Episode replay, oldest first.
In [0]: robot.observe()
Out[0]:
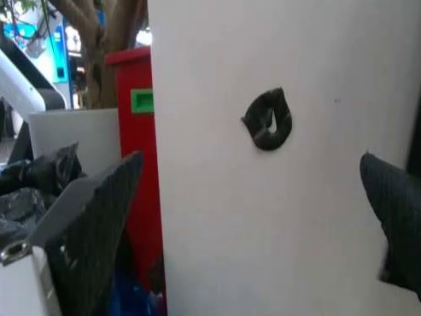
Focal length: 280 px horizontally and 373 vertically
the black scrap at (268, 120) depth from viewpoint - 0.397 metres
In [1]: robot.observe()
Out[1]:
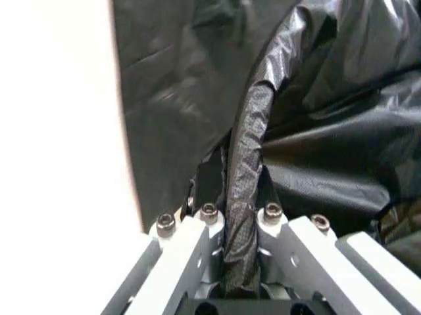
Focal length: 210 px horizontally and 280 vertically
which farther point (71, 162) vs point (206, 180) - Point (71, 162)
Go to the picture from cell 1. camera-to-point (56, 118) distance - 0.211 metres
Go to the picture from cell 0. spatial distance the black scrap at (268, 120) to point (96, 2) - 0.700 metres
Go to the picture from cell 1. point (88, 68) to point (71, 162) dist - 0.078 metres
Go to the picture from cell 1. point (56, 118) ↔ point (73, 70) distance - 0.040 metres
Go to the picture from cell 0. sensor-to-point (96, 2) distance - 0.857 metres
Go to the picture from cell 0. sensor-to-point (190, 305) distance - 0.474 metres
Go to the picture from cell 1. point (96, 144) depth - 0.237 metres
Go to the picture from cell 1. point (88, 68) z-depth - 0.216 metres
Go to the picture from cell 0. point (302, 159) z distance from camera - 0.388 metres
